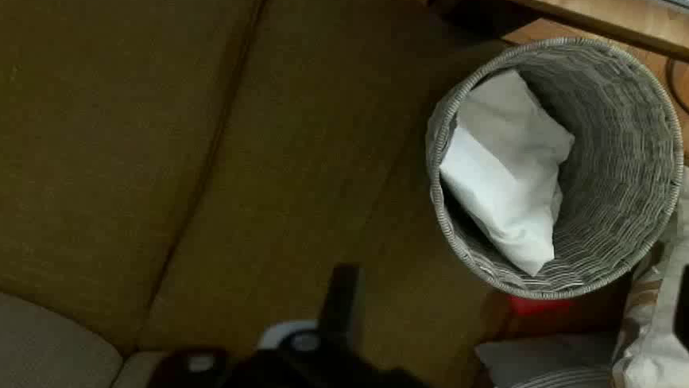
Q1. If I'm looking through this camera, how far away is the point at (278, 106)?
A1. 845 millimetres.

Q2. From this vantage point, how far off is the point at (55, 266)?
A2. 863 millimetres.

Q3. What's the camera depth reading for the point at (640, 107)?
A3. 616 millimetres.

